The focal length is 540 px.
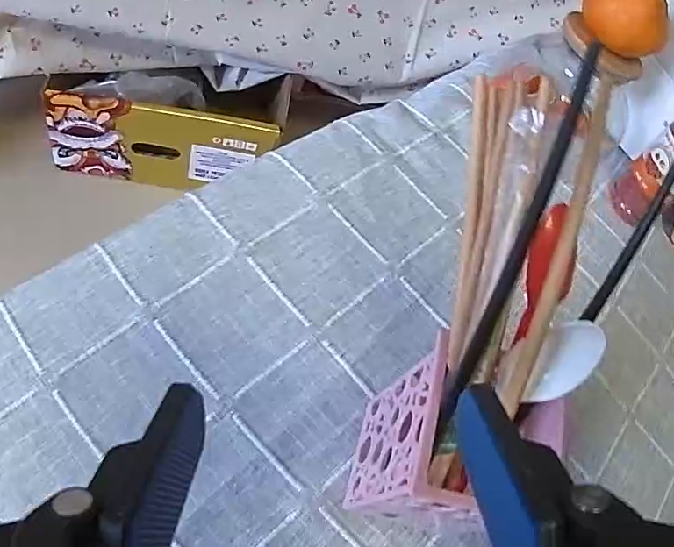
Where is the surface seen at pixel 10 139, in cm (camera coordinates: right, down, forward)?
(-42.9, -17.4, 60.2)

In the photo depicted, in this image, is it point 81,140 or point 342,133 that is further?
point 81,140

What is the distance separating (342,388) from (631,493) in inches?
9.25

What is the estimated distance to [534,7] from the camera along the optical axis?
60.0cm

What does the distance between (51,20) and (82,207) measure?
8.93 inches

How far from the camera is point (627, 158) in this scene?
52.3 centimetres

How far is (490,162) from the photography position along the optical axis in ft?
0.61

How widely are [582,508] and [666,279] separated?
0.47 metres

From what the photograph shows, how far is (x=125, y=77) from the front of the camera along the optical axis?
1.648 feet

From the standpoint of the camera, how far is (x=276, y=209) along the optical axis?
1.170 feet

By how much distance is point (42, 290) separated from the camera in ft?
0.92

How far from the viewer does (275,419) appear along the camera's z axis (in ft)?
0.95

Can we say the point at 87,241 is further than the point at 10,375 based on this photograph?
Yes

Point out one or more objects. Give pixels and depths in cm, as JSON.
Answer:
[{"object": "table", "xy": [196, 323], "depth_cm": 30.2}, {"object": "pink holder", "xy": [397, 454], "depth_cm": 22.6}]

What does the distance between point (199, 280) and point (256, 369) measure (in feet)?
0.21

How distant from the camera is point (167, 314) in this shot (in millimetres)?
300

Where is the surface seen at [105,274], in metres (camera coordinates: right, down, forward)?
(-0.136, 0.001, 0.299)

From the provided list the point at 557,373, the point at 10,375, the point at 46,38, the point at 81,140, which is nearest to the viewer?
the point at 557,373
